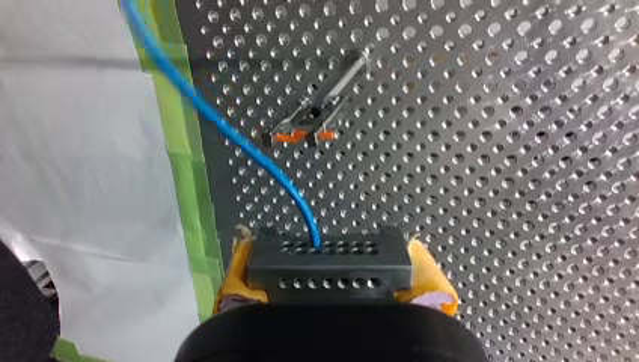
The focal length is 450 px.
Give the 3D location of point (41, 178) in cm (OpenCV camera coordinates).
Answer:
(-33.5, -1.8, 54.6)

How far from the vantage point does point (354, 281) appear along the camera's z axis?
0.111 m

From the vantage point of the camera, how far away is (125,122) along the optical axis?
46.1 cm

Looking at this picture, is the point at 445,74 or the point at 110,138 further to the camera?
the point at 110,138

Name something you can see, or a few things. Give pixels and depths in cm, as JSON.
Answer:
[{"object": "black connector", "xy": [329, 263], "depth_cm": 11.1}, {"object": "thin post", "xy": [345, 79], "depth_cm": 31.7}, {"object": "green tape", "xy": [180, 113], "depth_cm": 43.2}]

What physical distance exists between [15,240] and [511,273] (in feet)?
2.111

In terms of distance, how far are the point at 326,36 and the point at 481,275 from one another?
0.841 ft

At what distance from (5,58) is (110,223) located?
0.206 m

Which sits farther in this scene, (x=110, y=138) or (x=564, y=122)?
(x=110, y=138)

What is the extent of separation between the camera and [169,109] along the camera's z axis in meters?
0.433

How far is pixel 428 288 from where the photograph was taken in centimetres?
11.4

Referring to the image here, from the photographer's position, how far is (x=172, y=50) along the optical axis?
0.403 m

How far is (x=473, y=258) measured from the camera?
16.61 inches

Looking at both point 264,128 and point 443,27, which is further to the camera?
point 264,128

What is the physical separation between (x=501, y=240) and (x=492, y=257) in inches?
0.72

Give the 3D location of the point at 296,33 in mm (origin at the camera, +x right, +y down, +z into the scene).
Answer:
(-20, -128, 365)

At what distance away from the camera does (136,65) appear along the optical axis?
0.422 metres

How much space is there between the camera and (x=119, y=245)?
1.836ft
